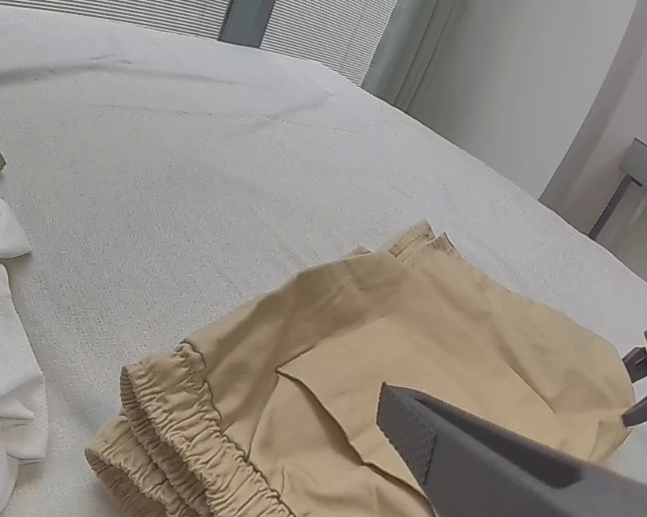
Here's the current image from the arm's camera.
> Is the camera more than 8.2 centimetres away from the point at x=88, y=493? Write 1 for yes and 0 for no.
1
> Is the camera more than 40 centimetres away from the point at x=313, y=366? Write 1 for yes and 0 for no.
0
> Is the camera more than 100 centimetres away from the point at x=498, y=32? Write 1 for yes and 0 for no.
1
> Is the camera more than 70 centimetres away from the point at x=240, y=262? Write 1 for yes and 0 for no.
0
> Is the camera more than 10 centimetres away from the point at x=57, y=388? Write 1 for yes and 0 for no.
1
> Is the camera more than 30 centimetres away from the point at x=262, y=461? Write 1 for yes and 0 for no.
0
